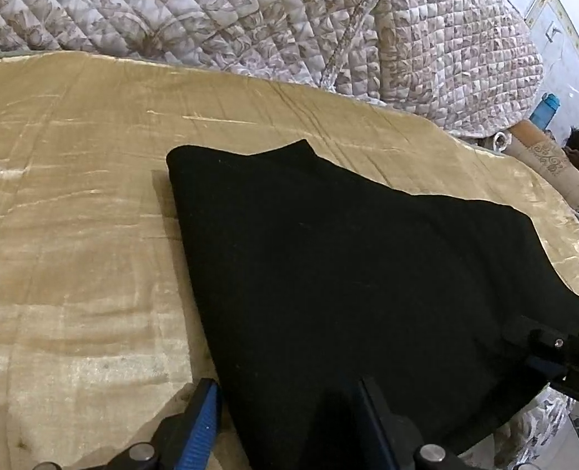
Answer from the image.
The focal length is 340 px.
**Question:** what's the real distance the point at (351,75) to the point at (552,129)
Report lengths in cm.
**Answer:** 99.2 cm

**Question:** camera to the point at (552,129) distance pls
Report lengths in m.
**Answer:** 0.988 m

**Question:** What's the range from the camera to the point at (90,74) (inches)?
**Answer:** 11.7 in

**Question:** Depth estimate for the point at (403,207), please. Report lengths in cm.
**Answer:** 25.9 cm

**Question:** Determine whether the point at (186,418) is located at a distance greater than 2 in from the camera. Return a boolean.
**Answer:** True

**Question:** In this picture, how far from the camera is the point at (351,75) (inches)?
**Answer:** 22.8 in

